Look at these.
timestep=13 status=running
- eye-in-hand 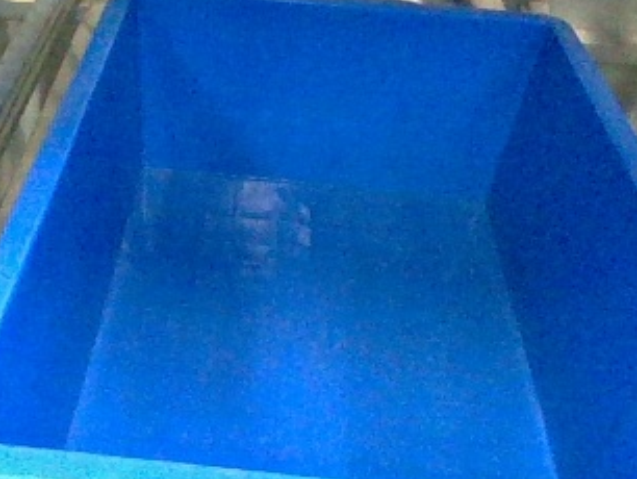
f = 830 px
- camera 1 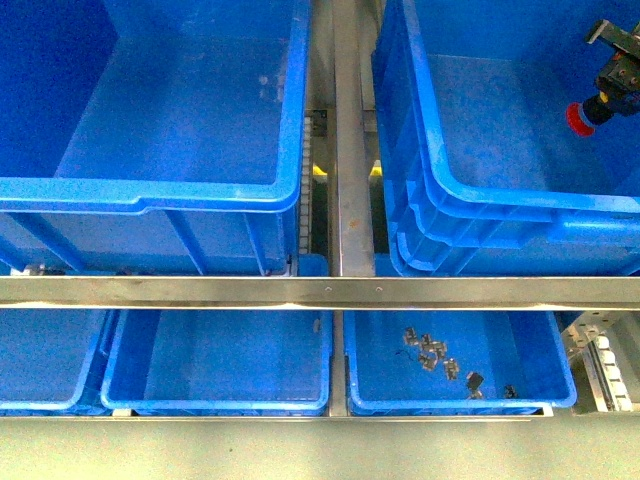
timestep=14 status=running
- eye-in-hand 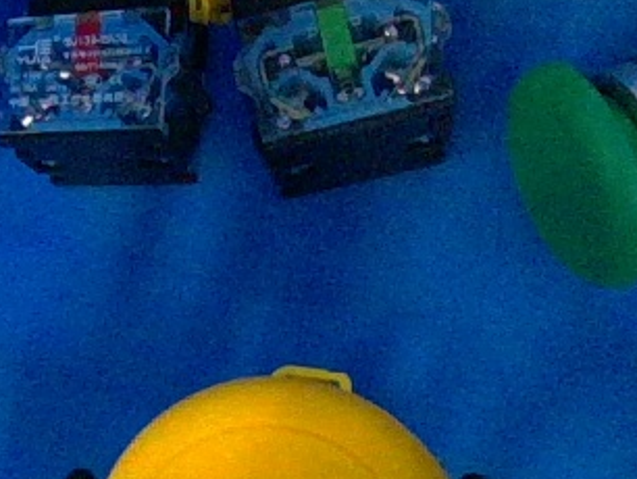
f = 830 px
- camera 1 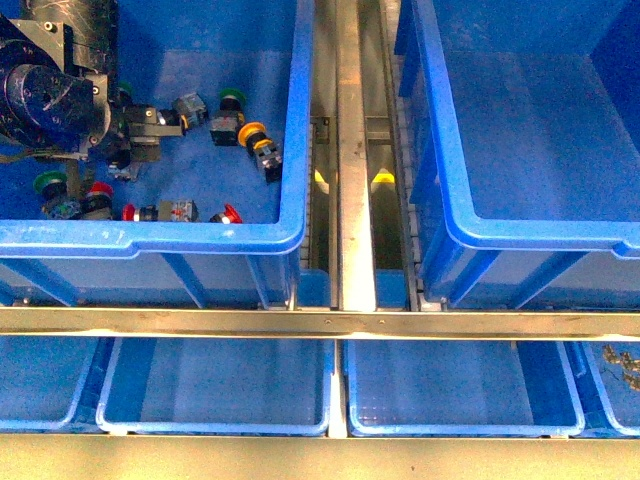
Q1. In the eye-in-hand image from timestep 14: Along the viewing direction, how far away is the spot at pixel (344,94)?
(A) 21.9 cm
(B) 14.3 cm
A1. B

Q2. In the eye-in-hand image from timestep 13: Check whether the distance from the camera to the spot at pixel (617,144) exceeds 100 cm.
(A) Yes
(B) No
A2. B

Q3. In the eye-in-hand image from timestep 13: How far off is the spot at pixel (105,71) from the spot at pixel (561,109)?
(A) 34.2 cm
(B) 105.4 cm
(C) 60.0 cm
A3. A

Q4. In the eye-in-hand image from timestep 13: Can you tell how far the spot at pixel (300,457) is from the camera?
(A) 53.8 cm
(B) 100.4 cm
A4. A

